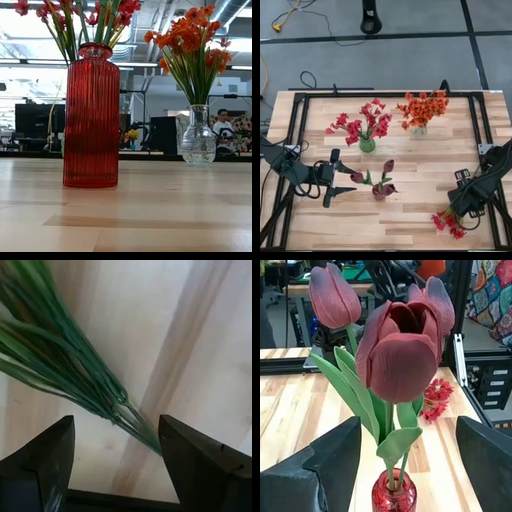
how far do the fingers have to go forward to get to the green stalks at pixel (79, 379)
approx. 3.7 cm
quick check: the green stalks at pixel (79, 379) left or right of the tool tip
left
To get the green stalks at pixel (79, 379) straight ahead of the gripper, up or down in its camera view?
up
